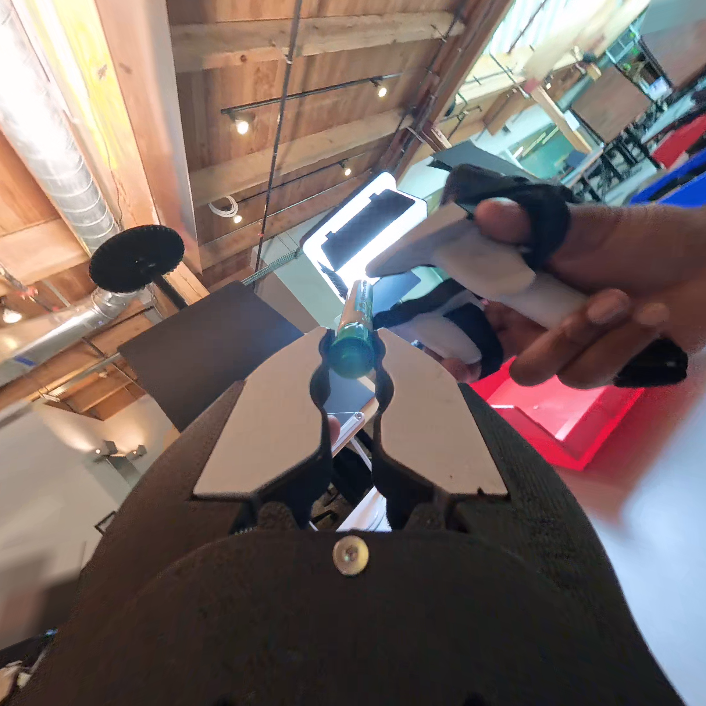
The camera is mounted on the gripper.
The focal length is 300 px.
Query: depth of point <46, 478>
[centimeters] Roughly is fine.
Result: 342
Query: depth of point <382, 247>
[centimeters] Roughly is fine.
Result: 63
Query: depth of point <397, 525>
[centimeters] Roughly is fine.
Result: 32
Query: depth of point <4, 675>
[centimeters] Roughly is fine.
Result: 117
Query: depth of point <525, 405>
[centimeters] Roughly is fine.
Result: 48
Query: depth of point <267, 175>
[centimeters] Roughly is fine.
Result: 347
